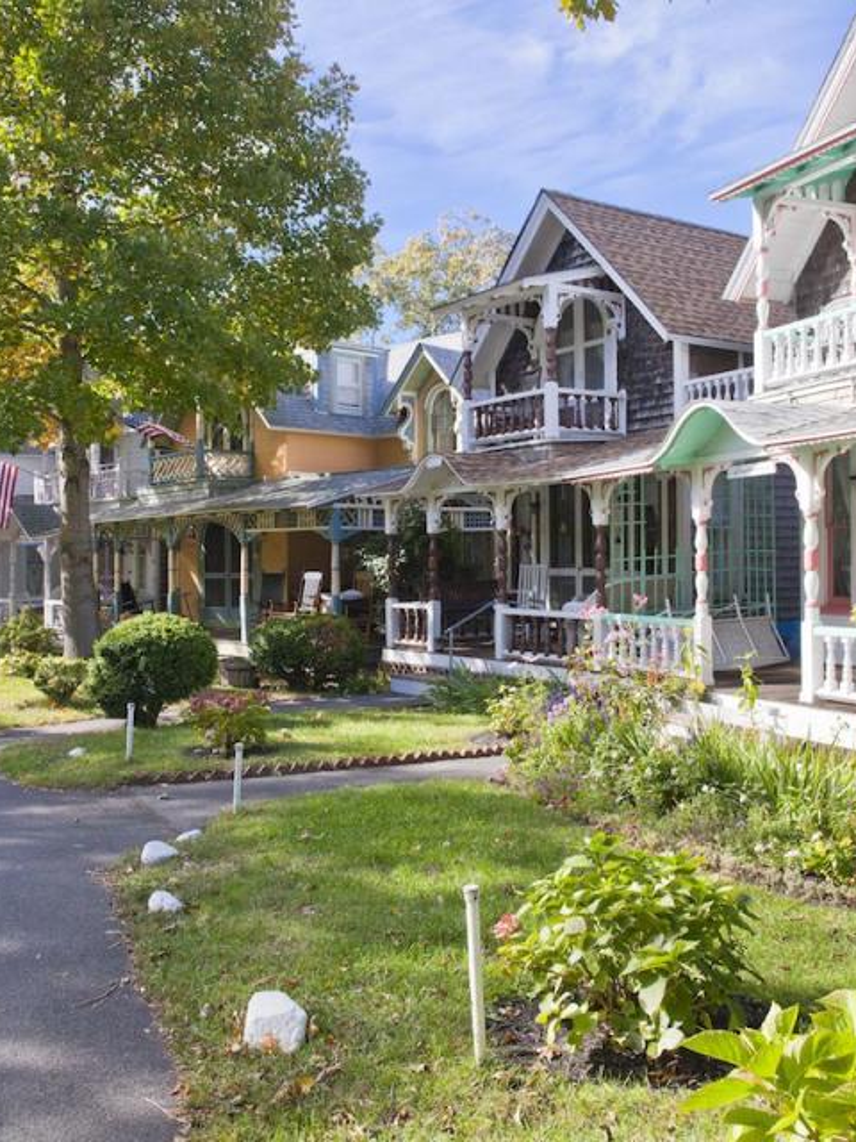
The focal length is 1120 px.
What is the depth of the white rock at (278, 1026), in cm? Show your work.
Opposite edges: (242, 1022), (308, 1021)
Physical size ≈ 30.4 cm
Size in pixels = √((308 - 242)² + (1022 - 1021)²) = 66 px
Distance = focal length × physical size / size in pixels = 1120 × 30.4 / 66 = 515.9 cm
